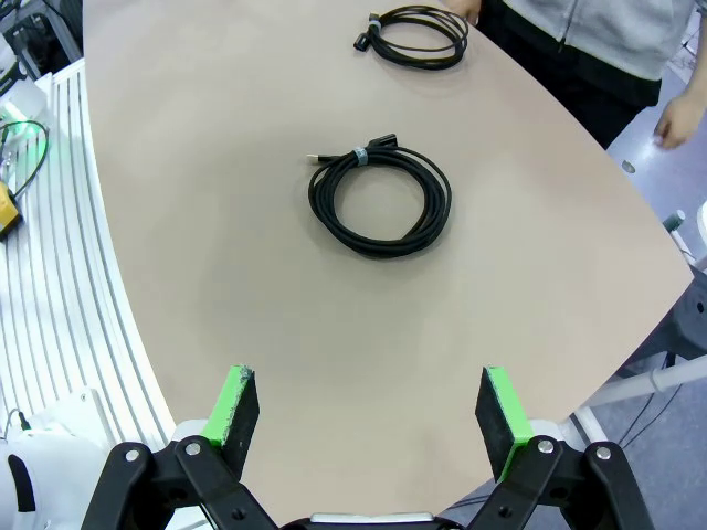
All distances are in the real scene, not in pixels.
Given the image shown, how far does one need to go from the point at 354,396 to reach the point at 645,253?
38.2cm

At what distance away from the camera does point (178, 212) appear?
39.5cm

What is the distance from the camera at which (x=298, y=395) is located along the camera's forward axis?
0.329 m

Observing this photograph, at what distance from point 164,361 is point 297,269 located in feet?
0.505

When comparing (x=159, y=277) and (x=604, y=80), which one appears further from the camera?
(x=604, y=80)

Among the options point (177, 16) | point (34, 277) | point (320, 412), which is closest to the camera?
point (320, 412)

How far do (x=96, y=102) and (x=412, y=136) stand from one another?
46.1 cm

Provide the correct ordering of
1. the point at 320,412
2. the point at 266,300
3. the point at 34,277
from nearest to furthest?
the point at 320,412, the point at 266,300, the point at 34,277

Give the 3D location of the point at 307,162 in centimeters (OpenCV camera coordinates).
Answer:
(-5.2, -11.9, 42.3)

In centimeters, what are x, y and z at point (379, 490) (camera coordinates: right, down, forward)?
(2.0, 18.2, 30.0)

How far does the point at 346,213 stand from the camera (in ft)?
1.308

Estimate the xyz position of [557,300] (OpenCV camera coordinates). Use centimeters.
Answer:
(20.4, 2.9, 37.0)

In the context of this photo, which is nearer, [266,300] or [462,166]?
[266,300]

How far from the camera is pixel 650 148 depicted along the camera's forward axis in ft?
5.495

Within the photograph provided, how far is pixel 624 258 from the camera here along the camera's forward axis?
0.391 m

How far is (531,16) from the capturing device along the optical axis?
0.556 meters

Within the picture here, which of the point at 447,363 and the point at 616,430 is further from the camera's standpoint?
the point at 616,430

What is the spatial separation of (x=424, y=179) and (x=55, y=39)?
243.0cm

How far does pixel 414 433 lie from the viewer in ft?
1.049

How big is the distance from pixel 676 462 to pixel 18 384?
197.2cm

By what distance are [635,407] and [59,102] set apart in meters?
1.985

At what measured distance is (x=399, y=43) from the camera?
515 millimetres

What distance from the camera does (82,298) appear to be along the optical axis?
1.656 ft
